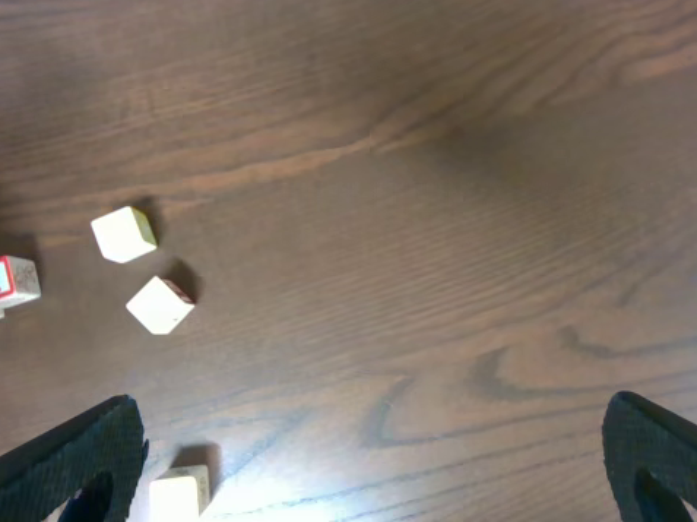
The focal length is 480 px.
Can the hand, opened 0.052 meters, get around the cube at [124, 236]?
yes
